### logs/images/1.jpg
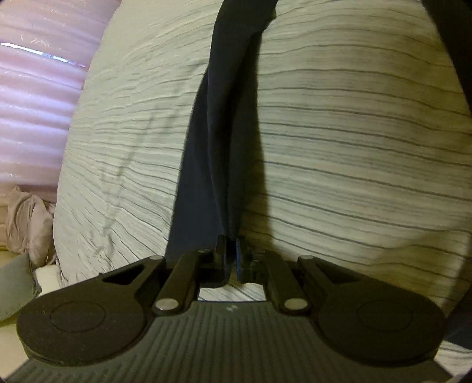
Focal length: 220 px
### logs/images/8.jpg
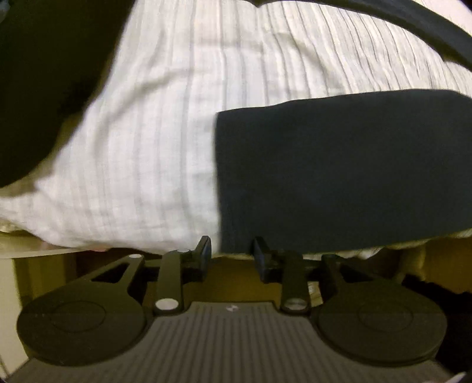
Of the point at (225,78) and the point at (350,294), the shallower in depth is the point at (350,294).
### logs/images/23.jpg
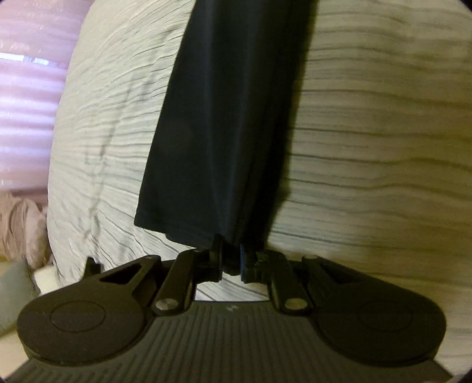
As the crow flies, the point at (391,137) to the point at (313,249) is seven centimetres.
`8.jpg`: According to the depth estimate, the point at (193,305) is six centimetres from the camera.
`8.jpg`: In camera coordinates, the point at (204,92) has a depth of twenty centimetres.
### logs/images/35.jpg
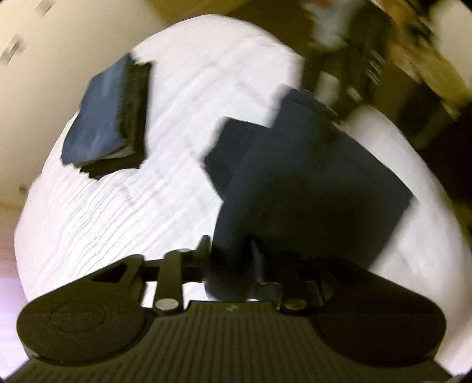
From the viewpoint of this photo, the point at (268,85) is forty-four centimetres away.
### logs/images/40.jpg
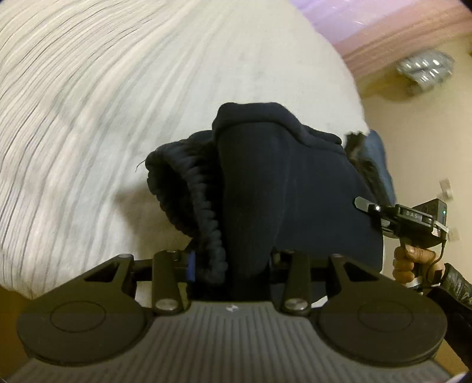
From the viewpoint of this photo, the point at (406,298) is five centimetres away.
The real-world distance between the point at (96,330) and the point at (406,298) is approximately ten centimetres.
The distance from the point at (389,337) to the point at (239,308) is five centimetres.
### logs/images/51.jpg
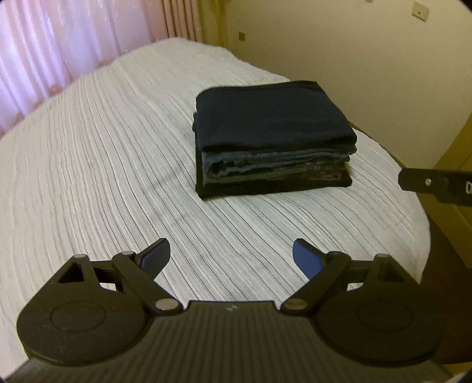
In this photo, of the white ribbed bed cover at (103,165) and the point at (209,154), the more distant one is the white ribbed bed cover at (103,165).
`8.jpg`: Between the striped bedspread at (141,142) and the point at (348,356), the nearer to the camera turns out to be the point at (348,356).
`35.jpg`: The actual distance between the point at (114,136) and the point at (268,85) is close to thirty-six centimetres.
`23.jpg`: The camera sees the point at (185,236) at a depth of sixteen centimetres.
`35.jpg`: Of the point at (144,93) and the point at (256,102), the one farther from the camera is the point at (144,93).
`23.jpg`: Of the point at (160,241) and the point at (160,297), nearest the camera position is the point at (160,297).
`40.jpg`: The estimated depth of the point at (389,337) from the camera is four centimetres.
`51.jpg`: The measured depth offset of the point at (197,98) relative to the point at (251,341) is forty-three centimetres.
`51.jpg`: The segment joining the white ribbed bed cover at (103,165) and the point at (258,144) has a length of forty-one centimetres.
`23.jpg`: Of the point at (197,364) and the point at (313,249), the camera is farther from the point at (313,249).
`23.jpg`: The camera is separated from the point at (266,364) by four centimetres.
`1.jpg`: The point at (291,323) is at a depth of five centimetres.
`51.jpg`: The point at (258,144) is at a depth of thirty-nine centimetres.
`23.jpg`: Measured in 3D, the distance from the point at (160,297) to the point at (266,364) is four centimetres.
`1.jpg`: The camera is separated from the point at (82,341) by four centimetres.
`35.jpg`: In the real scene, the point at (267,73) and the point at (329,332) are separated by fifty centimetres, point to point.
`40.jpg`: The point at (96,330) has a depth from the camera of four centimetres.
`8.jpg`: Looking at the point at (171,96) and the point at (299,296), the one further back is the point at (171,96).
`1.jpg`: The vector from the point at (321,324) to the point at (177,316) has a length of four centimetres.
